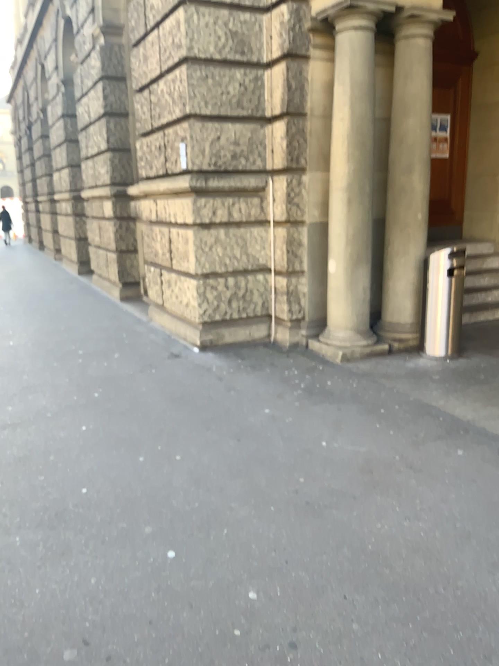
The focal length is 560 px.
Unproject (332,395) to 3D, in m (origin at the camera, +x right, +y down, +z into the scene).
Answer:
(0.67, 0.56, 4.46)

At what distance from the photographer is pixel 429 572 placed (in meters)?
2.35

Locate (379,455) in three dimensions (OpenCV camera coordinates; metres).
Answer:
(0.80, 0.79, 3.42)

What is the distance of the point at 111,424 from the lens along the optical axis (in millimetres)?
3957

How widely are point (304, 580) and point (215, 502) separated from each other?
74cm

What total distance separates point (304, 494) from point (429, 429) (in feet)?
4.01

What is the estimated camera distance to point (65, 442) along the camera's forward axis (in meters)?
3.67

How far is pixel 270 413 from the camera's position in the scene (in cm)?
412

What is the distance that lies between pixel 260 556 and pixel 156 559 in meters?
0.46

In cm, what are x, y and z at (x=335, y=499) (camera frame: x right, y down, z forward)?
(46, 91, 293)

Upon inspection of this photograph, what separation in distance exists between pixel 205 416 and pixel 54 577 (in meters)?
1.84

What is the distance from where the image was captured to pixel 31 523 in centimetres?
276

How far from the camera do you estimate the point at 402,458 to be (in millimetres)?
3373

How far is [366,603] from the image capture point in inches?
85.7

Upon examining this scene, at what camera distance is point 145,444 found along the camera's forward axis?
362cm

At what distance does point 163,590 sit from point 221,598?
0.24m

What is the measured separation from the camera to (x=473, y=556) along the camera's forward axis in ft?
8.00
